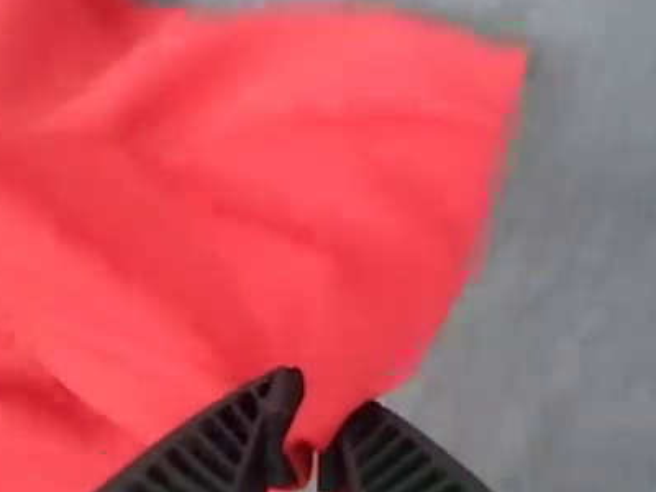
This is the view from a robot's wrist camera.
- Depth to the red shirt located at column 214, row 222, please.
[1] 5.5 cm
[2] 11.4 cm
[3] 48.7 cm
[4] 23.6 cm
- [4]
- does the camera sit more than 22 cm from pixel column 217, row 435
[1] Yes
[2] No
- [2]
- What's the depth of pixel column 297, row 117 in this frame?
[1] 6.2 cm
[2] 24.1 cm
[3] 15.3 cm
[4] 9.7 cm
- [2]
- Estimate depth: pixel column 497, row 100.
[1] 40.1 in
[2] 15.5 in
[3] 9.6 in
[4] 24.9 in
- [3]
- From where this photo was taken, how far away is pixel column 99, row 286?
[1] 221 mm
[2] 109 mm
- [1]
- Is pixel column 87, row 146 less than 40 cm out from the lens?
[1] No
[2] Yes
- [2]
